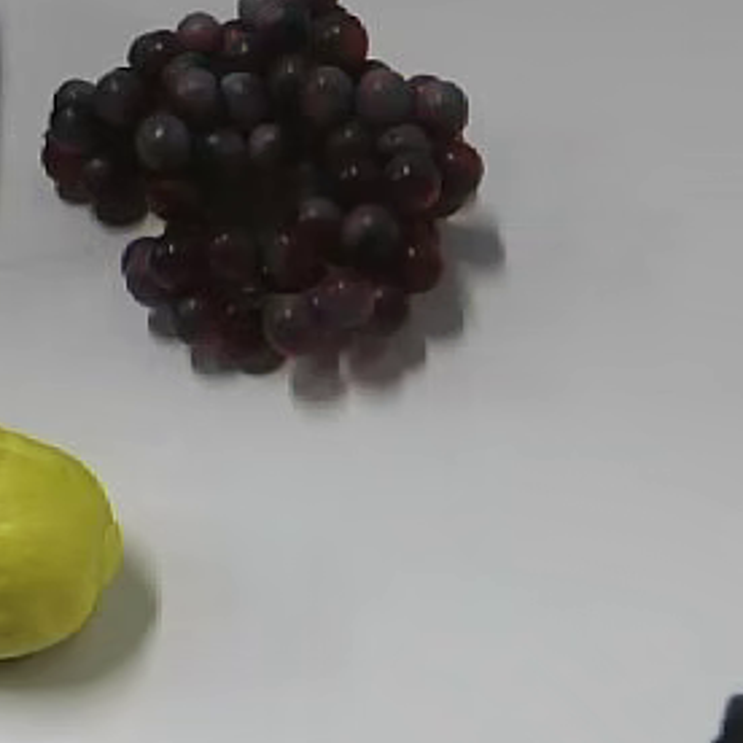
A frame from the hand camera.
[request] Check whether the width of the grape is under 0.07m.
[reply] No
